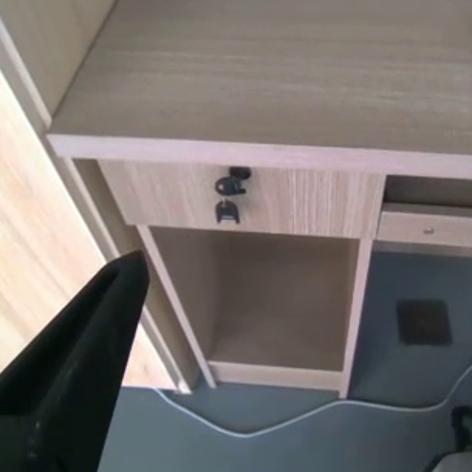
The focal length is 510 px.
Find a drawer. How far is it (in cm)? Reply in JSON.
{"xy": [293, 201], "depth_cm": 55.4}
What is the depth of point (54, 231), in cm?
61.2
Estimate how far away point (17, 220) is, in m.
0.599
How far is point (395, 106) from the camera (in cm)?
49.8
